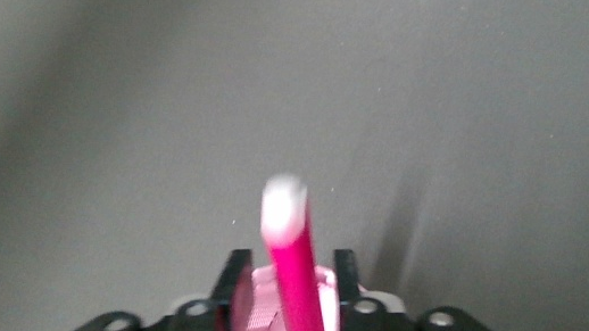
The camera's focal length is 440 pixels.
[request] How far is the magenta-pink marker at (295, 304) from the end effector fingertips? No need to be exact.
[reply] ~4 centimetres.
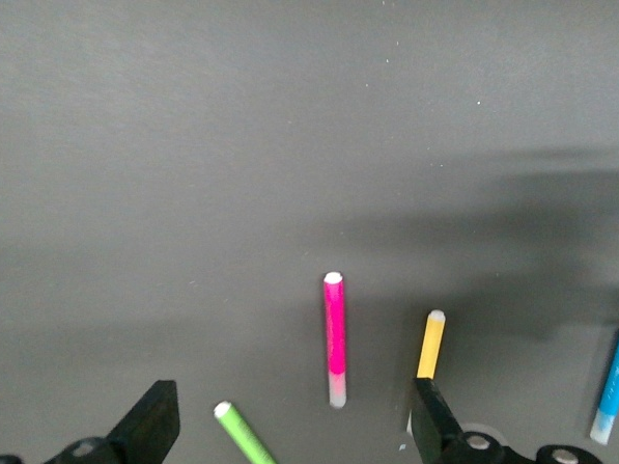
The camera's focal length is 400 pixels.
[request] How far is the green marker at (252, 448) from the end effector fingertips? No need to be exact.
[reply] ~26 centimetres.
